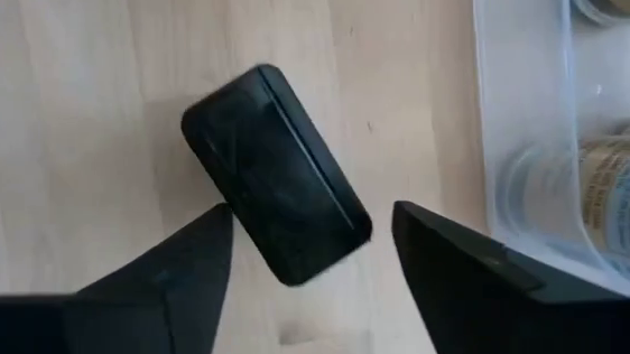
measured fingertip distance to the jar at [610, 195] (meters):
0.113
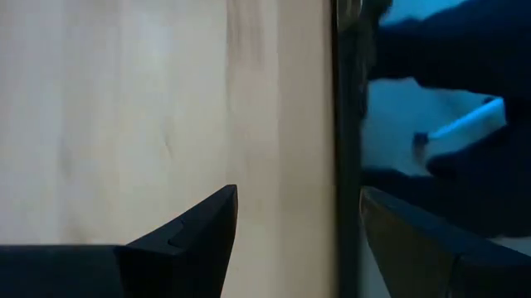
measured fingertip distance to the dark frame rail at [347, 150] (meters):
0.150
